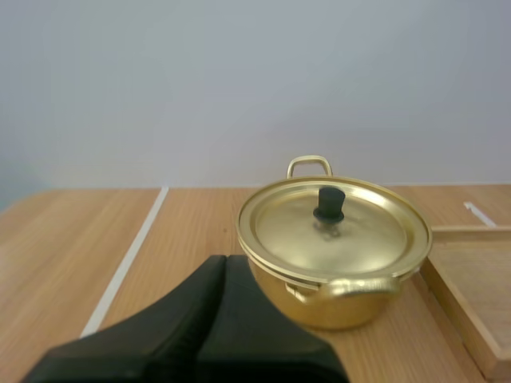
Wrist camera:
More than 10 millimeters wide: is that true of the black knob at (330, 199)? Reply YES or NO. YES
